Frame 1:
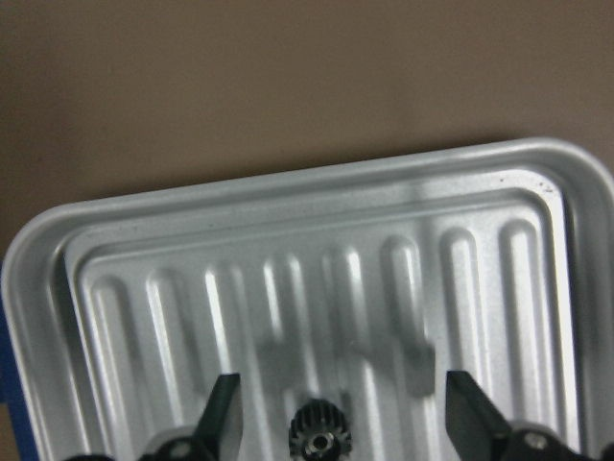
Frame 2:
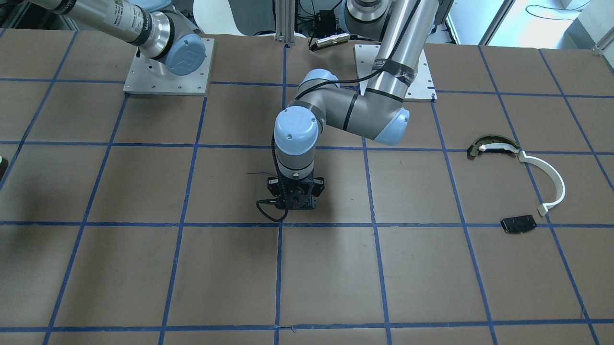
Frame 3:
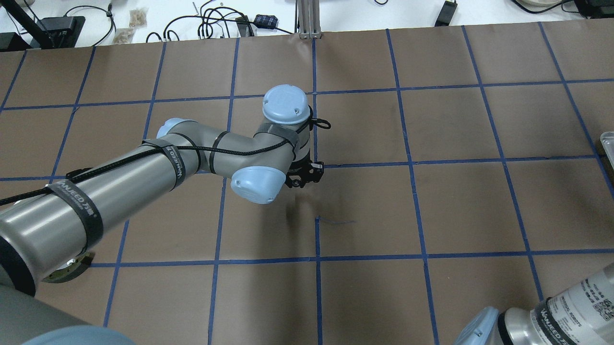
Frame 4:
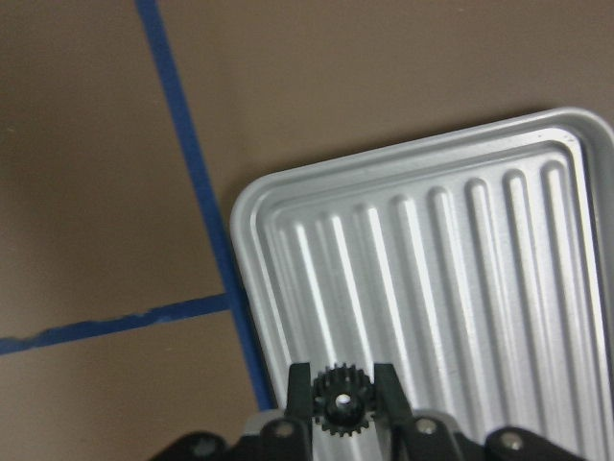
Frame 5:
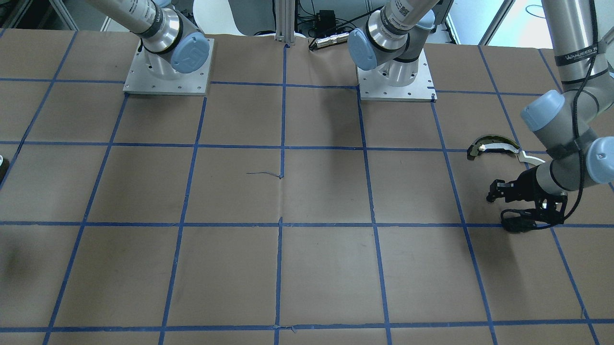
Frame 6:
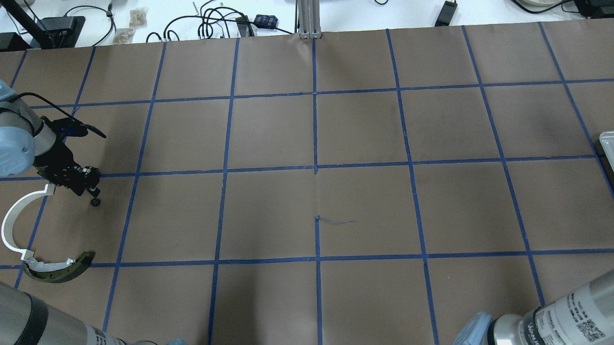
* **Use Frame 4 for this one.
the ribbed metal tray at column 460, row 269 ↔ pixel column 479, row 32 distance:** 123mm
